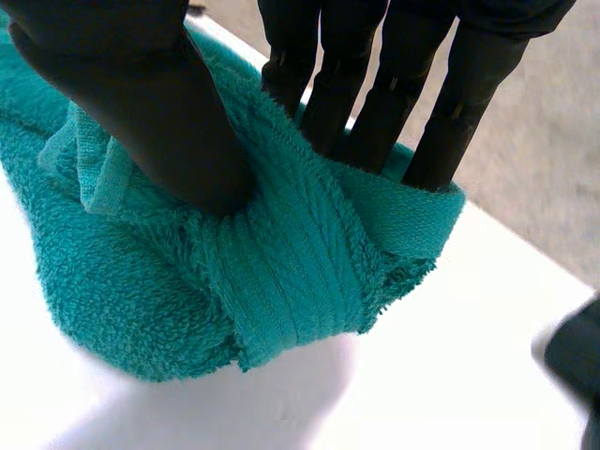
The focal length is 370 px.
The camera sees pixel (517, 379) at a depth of 10.1 in.
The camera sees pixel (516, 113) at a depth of 21.9 in.
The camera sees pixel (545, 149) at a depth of 21.6 in.
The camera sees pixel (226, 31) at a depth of 30.7 in.
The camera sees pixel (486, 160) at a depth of 23.3 in.
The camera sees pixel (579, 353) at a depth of 10.3 in.
